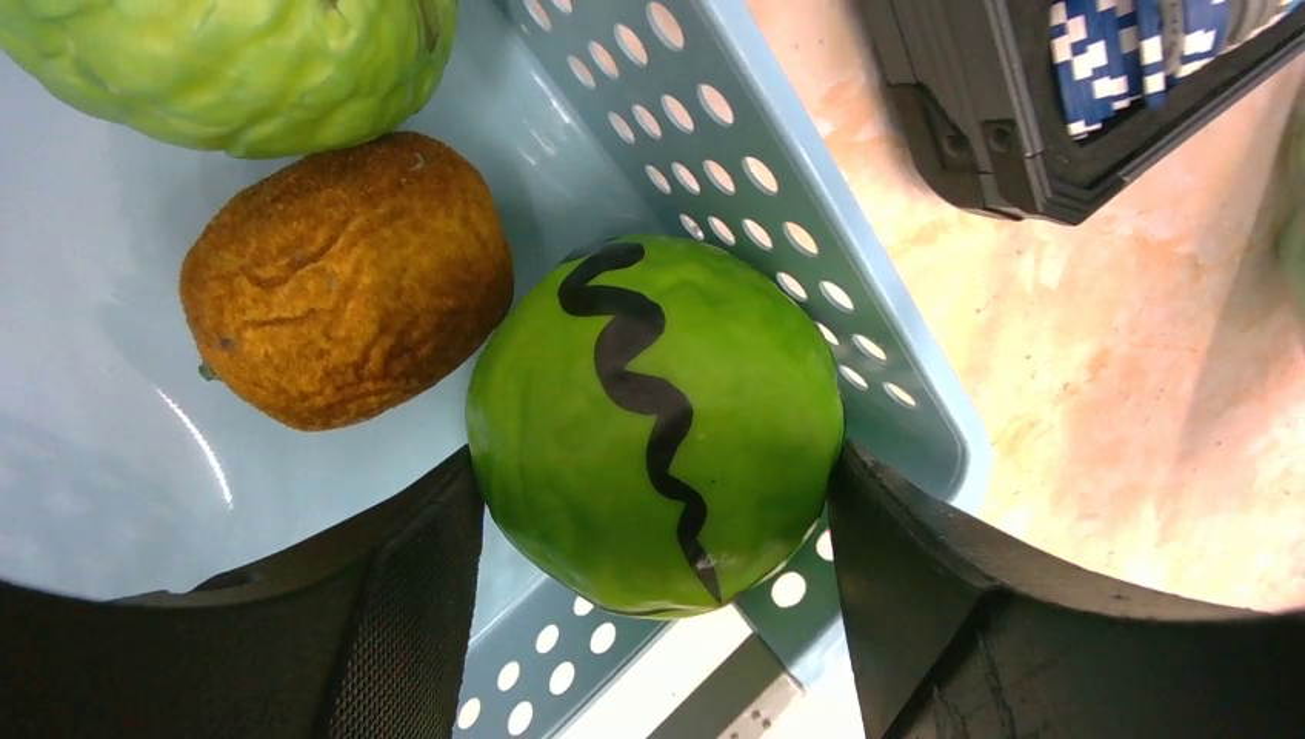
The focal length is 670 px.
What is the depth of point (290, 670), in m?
0.05
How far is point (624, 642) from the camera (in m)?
0.17
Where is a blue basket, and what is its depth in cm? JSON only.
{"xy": [617, 107], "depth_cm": 14.6}
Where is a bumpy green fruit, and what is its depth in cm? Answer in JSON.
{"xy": [654, 404], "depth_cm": 10.9}
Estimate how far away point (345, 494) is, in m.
0.17
